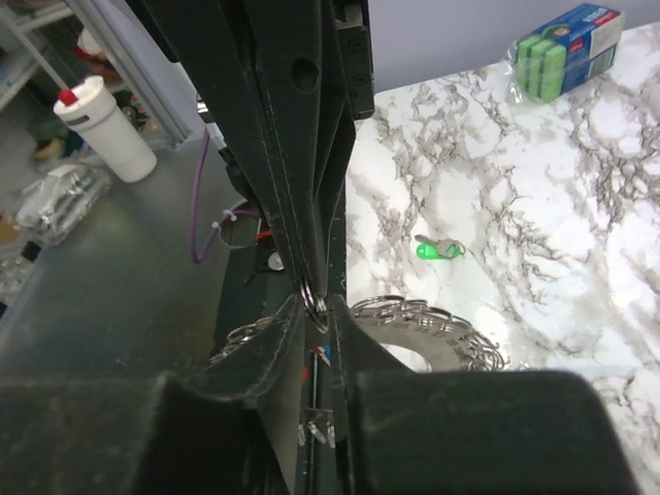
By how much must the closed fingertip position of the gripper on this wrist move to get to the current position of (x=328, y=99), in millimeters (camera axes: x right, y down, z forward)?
(4, -77, 5)

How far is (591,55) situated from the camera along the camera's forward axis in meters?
0.537

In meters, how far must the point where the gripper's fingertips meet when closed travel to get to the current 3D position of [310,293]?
0.007

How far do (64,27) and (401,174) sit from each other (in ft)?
8.130

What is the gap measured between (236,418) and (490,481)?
31mm

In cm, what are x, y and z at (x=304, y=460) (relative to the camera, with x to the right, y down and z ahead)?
(-2.6, 19.3, 36.9)

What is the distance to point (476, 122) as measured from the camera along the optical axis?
58.1 centimetres

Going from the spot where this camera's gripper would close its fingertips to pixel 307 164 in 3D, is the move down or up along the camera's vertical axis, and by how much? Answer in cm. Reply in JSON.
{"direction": "up", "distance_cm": 4.8}

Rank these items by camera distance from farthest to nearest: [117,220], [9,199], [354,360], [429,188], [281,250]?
[9,199] > [117,220] > [429,188] > [281,250] > [354,360]

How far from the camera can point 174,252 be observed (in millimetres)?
593

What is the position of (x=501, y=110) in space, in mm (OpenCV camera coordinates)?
(244, -201, 582)

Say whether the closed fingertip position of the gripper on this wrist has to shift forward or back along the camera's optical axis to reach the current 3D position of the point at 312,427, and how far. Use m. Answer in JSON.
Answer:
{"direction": "forward", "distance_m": 0.229}

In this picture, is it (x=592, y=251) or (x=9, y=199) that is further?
(x=9, y=199)

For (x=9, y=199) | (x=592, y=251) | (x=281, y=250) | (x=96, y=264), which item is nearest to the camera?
(x=281, y=250)

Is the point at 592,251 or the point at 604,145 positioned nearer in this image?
the point at 592,251

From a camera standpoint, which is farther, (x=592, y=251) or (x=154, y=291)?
(x=154, y=291)

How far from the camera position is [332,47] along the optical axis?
0.446 ft

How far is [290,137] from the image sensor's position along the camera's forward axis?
0.129 metres

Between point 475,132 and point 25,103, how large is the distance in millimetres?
3025

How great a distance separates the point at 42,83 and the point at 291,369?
3.244 metres

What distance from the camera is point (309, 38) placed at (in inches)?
4.43

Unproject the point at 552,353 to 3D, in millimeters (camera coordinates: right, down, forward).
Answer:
(198, 94, 363)

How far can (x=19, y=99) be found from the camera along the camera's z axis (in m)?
2.507

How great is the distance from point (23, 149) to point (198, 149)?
240.3 cm

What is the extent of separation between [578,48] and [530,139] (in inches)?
5.10

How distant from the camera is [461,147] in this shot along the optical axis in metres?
0.558

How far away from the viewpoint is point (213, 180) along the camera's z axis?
0.676 metres
